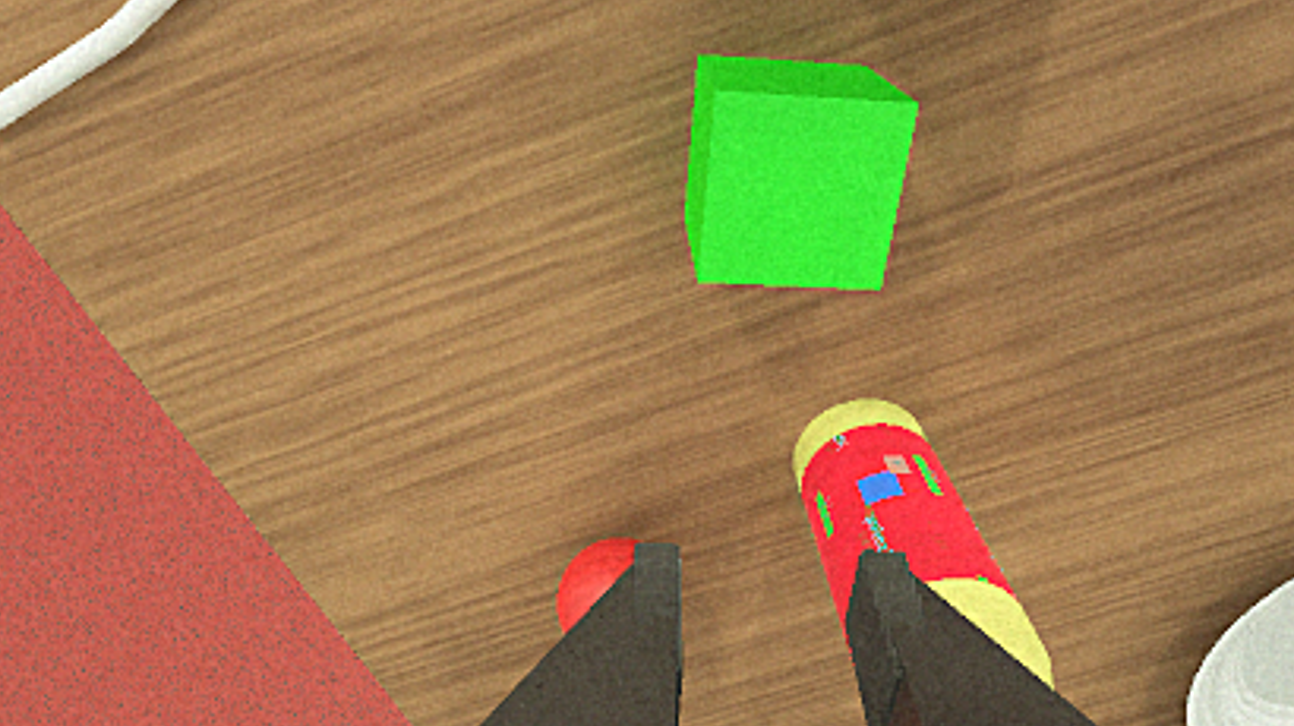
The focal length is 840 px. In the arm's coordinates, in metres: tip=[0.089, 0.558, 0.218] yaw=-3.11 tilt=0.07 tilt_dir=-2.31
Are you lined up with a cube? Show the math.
Cube: pixel (793, 172)
Spot straight below the gripper: (699, 275)
Gap right in the picture: about 0.016 m
Gap up in the picture: about 0.048 m
Picture right, in the arm's axes = (cos(yaw), sin(yaw)) = (cos(-3.11), sin(-3.11)) = (-1.000, -0.032)
Picture up, in the arm's axes = (-sin(yaw), cos(yaw)) = (0.032, -1.000)
Move = gap right * picture right + gap up * picture up = 0.016 * (-1.000, -0.032) + 0.048 * (0.032, -1.000) = (-0.014, -0.049) m
Target = tip + move = (0.089, 0.558) + (-0.014, -0.049) = (0.075, 0.509) m
Length of the move = sqrt((-0.014)^2 + (-0.049)^2) = 0.051 m
Lined up (within 0.02 m)? 0.051 >= 0.02, so no
